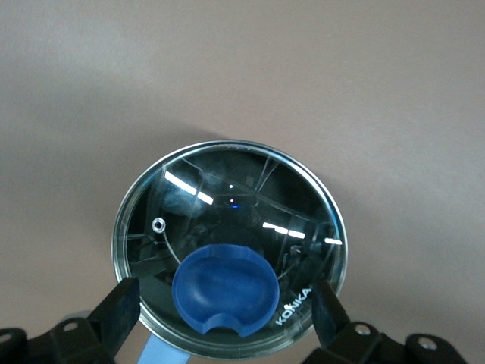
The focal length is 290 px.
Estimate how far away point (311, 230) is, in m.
0.232
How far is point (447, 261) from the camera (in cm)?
29.6
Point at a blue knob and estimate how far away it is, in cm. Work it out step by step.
Position in the image: (223, 282)
Opposite edges: (172, 285), (279, 293)
Size in the image = √((279 - 172)² + (293 - 285)²) = 107 px
Physical size ≈ 6.2 cm
Depth = focal length × physical size / size in the image = 290 × 6.2 / 107 = 16.8 cm
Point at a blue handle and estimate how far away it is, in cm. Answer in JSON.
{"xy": [158, 353], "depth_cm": 23.5}
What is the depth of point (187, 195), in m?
0.234
